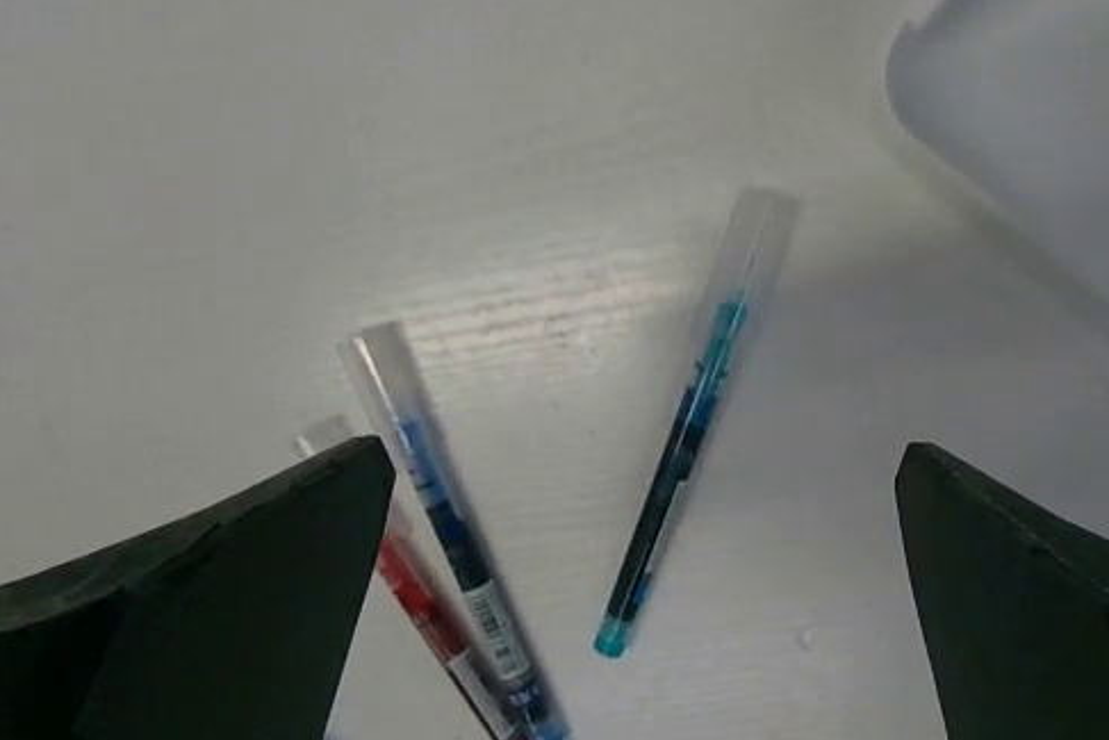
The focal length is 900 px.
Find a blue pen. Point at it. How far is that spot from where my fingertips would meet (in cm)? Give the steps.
Where the fingertips would meet: at (638, 466), depth ≈ 14.9 cm
Blue pen: at (752, 249), depth ≈ 24.8 cm
Ahead = object depth - fingertip depth = 24.8 - 14.9 = 9.9 cm
Right of the fingertips ≈ 2.8 cm
Down from the fingertips ≈ -4.7 cm
Distance = √(ahead² + right² + down²) = √(9.9² + 2.8² + (-4.7)²) = 11.3 cm
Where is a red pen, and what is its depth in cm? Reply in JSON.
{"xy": [442, 631], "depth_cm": 27.5}
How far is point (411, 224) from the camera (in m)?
0.265
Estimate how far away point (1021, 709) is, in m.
0.096
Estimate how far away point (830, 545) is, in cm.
25.4
